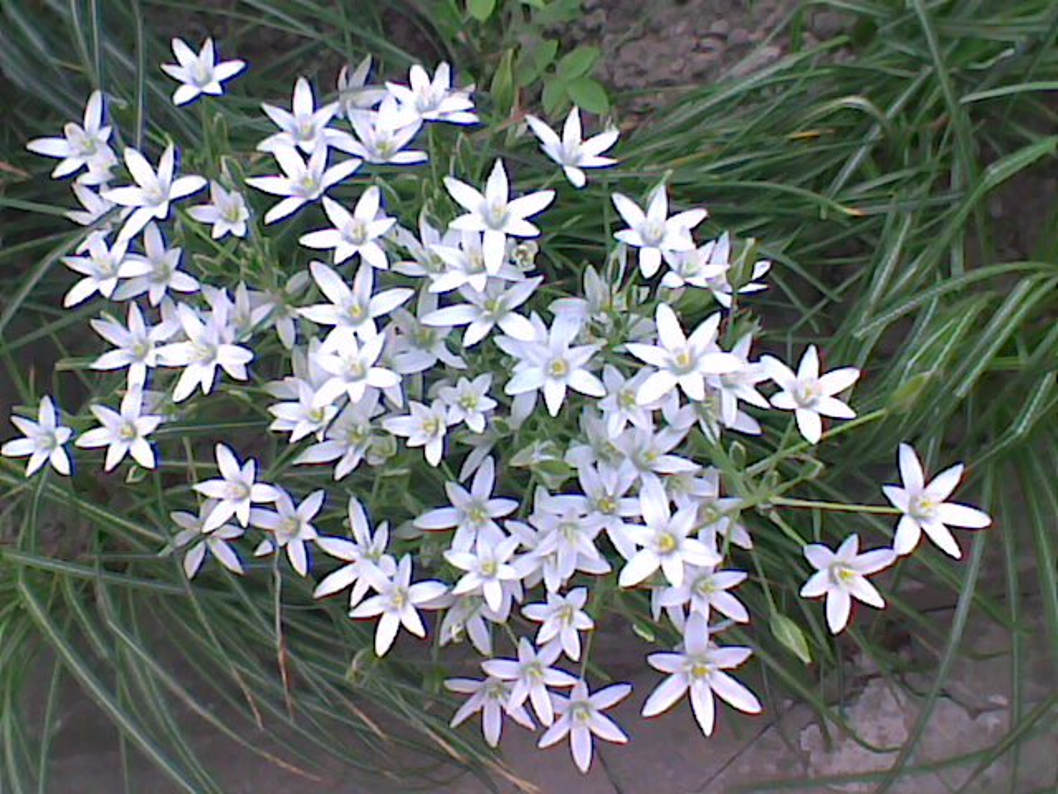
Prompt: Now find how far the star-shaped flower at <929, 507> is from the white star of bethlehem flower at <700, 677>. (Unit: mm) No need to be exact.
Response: about 90 mm

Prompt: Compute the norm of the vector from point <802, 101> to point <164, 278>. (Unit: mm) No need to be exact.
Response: about 244 mm

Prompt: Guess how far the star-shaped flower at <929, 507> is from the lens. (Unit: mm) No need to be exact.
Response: about 514 mm

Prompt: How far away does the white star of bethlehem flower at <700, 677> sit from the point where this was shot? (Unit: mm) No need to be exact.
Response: about 540 mm

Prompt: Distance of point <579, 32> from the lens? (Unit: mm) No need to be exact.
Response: about 697 mm

